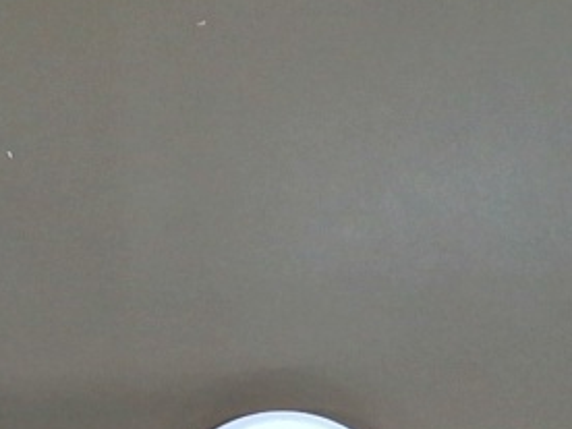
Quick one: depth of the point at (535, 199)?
22.7 in
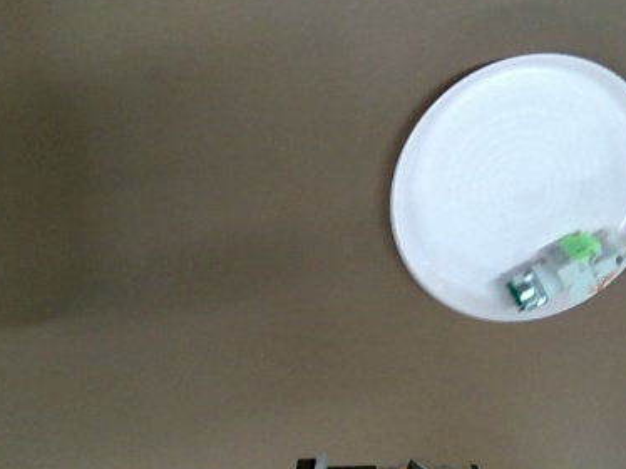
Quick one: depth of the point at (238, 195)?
17.2 in
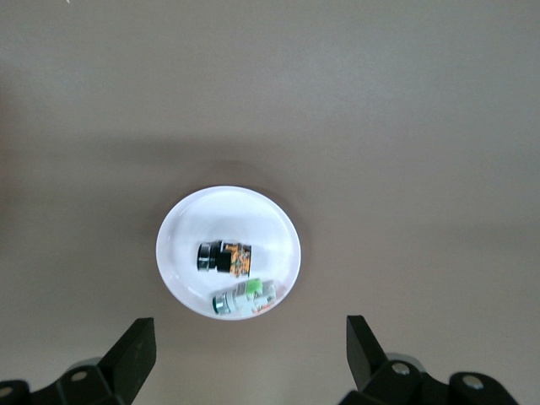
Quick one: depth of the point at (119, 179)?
16.0 in
